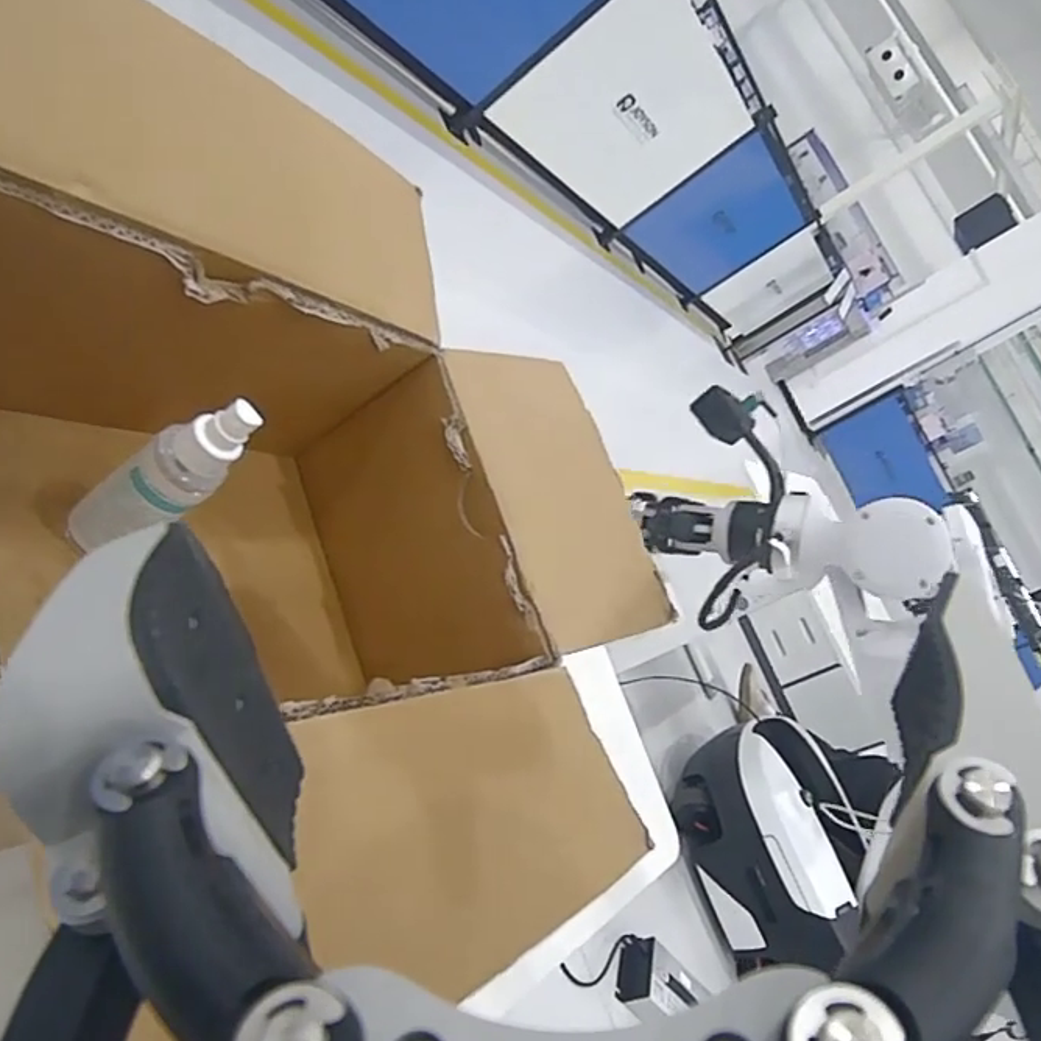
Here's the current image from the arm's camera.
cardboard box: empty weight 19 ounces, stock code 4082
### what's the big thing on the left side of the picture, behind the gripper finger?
it's an open cardboard box.

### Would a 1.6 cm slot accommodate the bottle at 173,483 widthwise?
No.

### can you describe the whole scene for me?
two gripper fingers reach in from the bottom of the view, with an open brown container on a white surface to the left. a white robot arm with a black gripper is on the right, next to some black and white equipment. blue and white panels and a bright workspace fill the background.

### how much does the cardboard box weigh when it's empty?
it weighs 19 ounces empty.

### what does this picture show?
it shows a robot gripper's view of an open cardboard box with a spray-style bottle in it, in a bright room with another robot arm nearby.

